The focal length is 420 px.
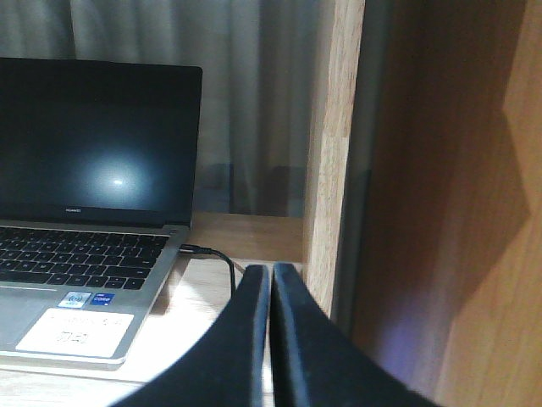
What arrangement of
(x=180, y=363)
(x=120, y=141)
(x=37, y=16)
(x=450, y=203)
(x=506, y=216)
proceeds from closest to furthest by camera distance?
1. (x=180, y=363)
2. (x=506, y=216)
3. (x=450, y=203)
4. (x=120, y=141)
5. (x=37, y=16)

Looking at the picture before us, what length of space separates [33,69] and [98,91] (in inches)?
3.70

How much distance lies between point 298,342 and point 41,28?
0.708 meters

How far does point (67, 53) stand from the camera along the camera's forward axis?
64.0 cm

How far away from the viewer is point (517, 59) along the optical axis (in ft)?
1.162

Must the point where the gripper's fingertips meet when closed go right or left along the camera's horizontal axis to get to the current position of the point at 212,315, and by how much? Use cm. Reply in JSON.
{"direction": "left", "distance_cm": 5.4}

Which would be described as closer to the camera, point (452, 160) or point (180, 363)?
point (180, 363)

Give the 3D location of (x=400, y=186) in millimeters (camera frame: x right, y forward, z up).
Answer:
(194, 629, 5)

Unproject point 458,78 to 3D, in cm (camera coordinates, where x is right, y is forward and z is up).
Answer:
(19.9, 45.0, 11.8)

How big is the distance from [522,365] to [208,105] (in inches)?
20.25

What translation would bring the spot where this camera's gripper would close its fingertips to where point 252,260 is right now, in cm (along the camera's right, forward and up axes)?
(-2.1, 37.6, -5.3)

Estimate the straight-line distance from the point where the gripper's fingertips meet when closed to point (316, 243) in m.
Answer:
0.179

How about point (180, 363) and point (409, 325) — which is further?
point (409, 325)

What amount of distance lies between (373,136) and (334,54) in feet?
1.611

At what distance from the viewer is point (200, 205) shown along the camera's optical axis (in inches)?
27.97

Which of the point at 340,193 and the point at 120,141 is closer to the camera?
the point at 340,193

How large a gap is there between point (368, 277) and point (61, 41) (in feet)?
2.089

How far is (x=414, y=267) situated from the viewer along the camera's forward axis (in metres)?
0.553

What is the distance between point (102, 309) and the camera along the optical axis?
0.384 meters

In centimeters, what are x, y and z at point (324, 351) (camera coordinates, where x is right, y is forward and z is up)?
(1.0, 7.6, -2.9)

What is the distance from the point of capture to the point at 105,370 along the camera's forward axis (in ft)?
1.112

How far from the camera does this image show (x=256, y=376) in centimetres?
6.7

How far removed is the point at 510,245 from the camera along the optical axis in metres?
0.356

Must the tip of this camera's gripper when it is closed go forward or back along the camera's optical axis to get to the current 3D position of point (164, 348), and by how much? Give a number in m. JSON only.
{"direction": "forward", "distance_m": 0.237}

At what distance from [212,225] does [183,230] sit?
56mm

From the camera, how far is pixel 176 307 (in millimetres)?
406

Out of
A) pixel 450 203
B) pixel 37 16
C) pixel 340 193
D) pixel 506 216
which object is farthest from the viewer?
pixel 37 16
